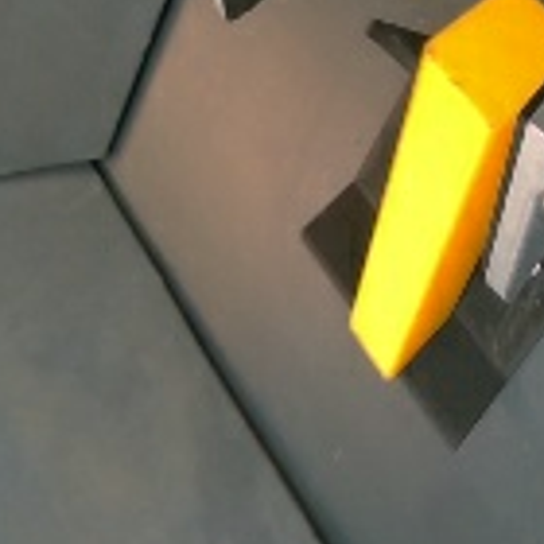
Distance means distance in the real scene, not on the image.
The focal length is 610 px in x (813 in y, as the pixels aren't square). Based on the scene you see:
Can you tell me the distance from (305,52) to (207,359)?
0.578 ft

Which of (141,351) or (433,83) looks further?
(141,351)

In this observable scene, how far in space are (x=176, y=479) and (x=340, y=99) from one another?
0.701 ft

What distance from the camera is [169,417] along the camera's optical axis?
16.75 inches

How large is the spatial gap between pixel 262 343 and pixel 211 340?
0.05 m

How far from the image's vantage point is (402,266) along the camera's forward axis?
249 mm

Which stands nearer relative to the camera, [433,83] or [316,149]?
[433,83]

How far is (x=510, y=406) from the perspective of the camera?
0.32 metres

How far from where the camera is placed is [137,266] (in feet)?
1.51

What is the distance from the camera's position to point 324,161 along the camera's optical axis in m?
0.37

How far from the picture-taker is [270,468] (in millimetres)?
409

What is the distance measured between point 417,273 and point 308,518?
0.21m

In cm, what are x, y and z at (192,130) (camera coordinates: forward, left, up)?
(42.9, 5.5, 7.5)

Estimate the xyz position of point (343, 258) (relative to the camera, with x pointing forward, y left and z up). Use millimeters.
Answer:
(333, -40, 6)

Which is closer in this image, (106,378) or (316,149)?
(316,149)

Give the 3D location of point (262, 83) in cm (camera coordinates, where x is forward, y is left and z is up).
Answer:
(38.8, 0.6, 9.1)

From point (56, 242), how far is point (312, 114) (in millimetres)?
221

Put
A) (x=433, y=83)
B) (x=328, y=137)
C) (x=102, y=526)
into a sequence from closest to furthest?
(x=433, y=83) < (x=328, y=137) < (x=102, y=526)

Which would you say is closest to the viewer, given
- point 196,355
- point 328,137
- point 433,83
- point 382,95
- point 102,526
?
point 433,83

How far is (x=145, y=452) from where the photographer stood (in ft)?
1.38

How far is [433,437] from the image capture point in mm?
347

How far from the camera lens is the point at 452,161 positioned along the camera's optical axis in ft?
0.64

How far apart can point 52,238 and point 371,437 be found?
26.5 cm
